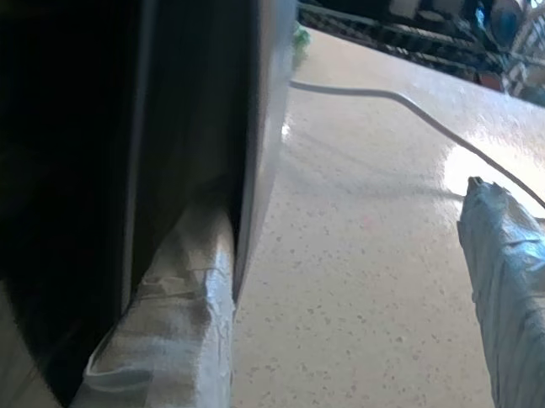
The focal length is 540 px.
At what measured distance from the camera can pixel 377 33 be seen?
1147 mm

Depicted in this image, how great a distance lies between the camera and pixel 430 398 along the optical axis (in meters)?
0.300

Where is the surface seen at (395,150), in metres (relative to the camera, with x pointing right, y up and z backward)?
(0.117, 0.051, -0.512)

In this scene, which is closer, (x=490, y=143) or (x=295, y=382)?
(x=295, y=382)

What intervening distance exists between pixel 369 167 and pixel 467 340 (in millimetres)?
187

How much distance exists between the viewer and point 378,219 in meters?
0.424

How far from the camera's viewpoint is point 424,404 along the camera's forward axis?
297 millimetres

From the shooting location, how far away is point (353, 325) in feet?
1.086

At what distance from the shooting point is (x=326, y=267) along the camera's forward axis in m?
0.367

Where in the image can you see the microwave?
(24, 135)

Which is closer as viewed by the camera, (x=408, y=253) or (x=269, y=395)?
(x=269, y=395)

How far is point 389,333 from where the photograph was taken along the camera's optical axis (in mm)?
332

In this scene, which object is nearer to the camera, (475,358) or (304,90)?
(475,358)

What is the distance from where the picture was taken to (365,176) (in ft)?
1.527

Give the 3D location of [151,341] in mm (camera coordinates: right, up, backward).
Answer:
(-19, -22, -87)

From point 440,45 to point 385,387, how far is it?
994 millimetres

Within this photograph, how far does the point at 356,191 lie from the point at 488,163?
0.572ft

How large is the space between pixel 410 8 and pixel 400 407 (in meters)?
1.032
